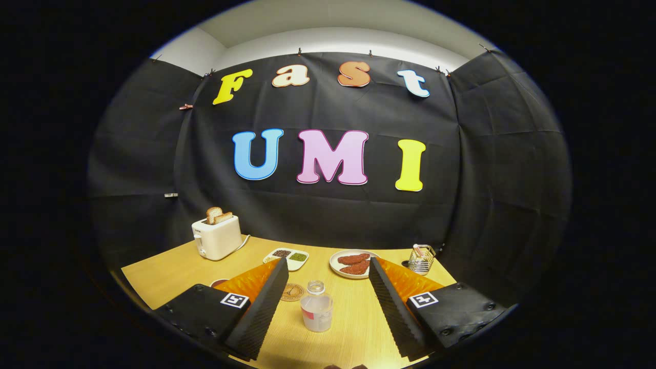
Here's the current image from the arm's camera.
Prompt: Can you estimate how far the spot at pixel (257, 107) is from the spot at pixel (222, 147) in inches? Roughly is fine.
Response: 13 inches

Prompt: Next, the distance between the spot at pixel (206, 241) and the spot at pixel (301, 151). Use inches. Roughly is fine.
Response: 25 inches

Prompt: Of the two, the spot at pixel (344, 297) and the spot at pixel (463, 164), which is closest to the camera?
Response: the spot at pixel (344, 297)

Prompt: distance from camera to the spot at pixel (415, 259) in inches? Roughly is fine.
Response: 19 inches

Prompt: From where the camera is, is the spot at pixel (222, 147) the more distant one compared to the spot at pixel (206, 241)?
Response: yes

